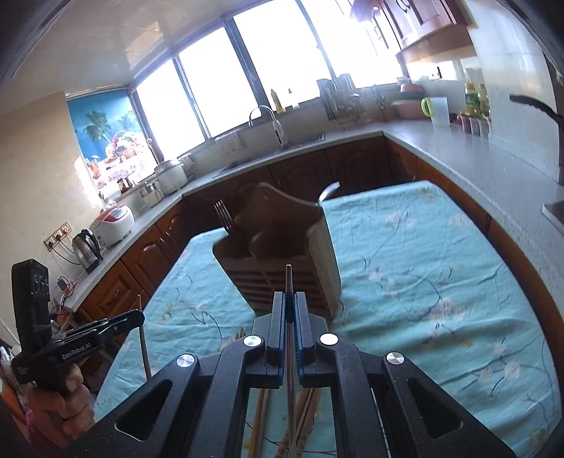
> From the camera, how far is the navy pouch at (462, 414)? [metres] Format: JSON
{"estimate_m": null}
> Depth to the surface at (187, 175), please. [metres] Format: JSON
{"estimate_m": 1.879}
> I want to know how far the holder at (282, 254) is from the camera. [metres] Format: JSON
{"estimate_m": 0.259}
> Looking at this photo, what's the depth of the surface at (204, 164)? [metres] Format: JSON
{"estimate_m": 1.862}
